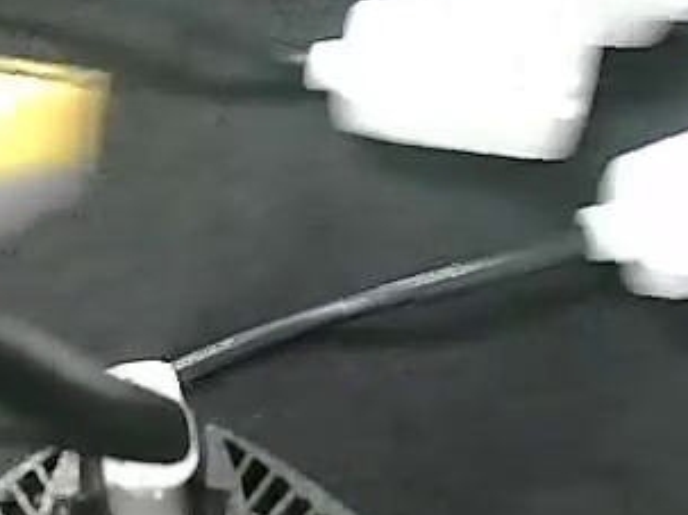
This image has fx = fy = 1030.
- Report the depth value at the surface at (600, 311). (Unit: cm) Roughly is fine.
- 23cm
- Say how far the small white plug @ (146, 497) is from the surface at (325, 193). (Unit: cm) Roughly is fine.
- 13cm
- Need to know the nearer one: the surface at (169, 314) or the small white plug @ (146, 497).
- the small white plug @ (146, 497)
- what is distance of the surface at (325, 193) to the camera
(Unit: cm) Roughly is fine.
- 24cm
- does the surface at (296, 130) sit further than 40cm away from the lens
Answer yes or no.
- no
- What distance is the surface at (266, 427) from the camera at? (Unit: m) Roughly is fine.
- 0.22m
